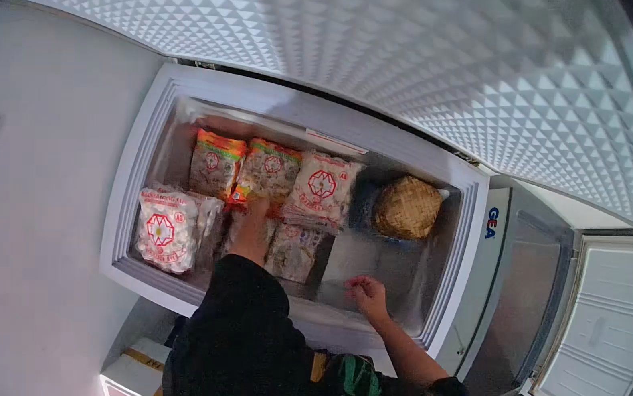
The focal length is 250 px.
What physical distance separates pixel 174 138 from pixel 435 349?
2.876 feet

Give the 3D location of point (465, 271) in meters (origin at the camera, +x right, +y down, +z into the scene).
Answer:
(0.378, 0.181, 0.520)

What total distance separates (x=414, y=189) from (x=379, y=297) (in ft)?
0.960

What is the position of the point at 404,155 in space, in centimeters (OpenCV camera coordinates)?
(20.3, -10.0, 54.1)

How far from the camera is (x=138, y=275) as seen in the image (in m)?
0.421

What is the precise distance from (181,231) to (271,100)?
0.336 metres

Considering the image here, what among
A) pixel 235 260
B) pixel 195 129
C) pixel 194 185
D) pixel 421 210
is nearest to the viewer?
pixel 235 260

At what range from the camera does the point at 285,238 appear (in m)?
0.793

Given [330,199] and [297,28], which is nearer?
[297,28]

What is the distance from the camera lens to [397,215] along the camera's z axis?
0.605 meters

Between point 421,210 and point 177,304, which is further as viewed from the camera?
point 421,210

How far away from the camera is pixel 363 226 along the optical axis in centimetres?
89.3

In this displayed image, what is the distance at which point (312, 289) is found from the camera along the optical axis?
0.843m

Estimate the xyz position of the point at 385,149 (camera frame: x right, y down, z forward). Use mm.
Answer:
(158, -112, 545)

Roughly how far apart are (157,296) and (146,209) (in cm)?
18.9

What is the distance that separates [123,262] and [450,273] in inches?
31.25

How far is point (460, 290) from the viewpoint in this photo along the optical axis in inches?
20.24

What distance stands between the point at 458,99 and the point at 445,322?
21.07 inches

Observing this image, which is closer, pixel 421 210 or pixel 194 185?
pixel 421 210

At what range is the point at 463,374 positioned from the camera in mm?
511

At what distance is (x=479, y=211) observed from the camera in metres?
0.538

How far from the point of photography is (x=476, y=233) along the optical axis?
21.02 inches

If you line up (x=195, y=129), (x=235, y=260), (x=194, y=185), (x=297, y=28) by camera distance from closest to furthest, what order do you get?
(x=297, y=28) → (x=235, y=260) → (x=195, y=129) → (x=194, y=185)
